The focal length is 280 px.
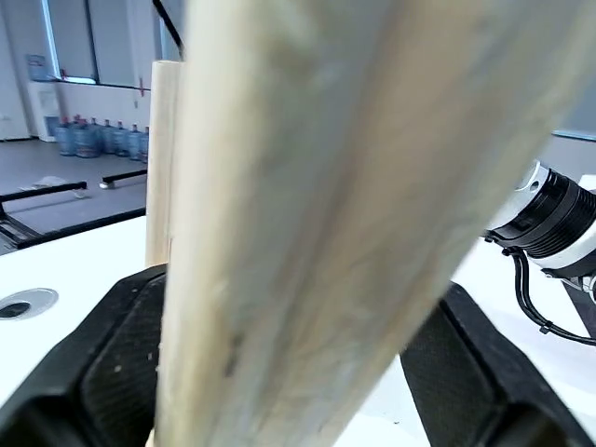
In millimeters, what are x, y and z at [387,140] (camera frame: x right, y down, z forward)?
(14, -16, 43)

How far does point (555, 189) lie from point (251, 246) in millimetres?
264

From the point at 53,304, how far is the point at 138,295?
34.1cm

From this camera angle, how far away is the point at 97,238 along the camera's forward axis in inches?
17.54

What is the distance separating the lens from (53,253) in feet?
1.297

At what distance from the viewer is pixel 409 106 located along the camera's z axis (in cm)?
4.2

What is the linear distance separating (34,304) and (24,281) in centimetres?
5.6

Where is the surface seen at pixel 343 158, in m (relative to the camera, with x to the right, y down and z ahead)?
(0.007, -0.013, 0.044)

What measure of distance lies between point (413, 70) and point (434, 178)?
0.017m

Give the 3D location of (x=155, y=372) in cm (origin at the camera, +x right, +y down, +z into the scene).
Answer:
(-3.3, 2.9, 6.5)

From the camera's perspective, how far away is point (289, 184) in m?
0.045

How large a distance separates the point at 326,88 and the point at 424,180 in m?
0.021

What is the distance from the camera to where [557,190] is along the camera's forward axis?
21.3 cm

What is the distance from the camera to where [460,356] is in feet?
0.189

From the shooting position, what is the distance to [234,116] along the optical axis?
0.152 feet

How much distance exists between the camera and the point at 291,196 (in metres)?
0.045

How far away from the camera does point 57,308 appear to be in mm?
303
